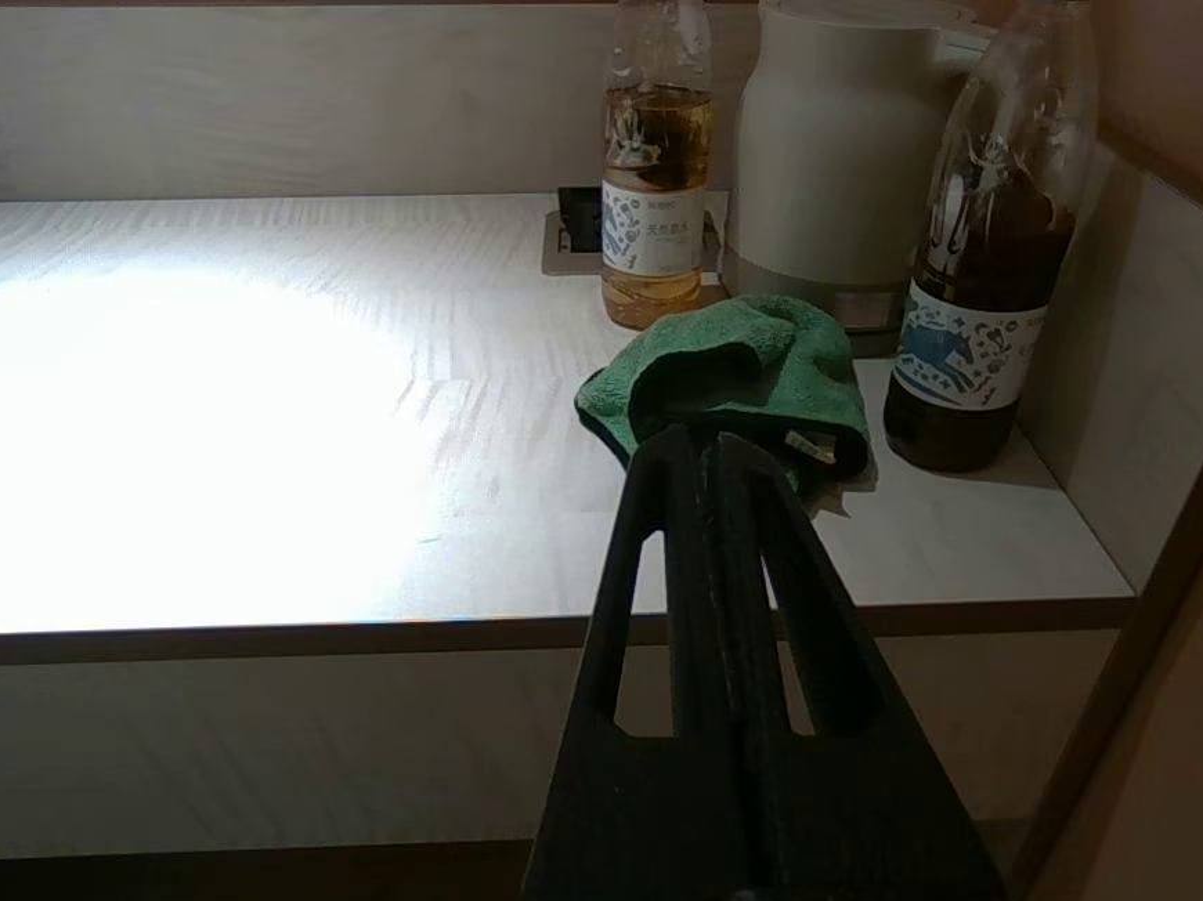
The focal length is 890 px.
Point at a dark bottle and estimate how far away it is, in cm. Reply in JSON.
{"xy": [1007, 188], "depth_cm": 37.3}
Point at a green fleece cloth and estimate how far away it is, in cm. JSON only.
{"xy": [737, 368], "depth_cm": 44.1}
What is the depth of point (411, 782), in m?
0.44
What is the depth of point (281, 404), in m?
0.51
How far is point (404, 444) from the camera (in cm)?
47.8
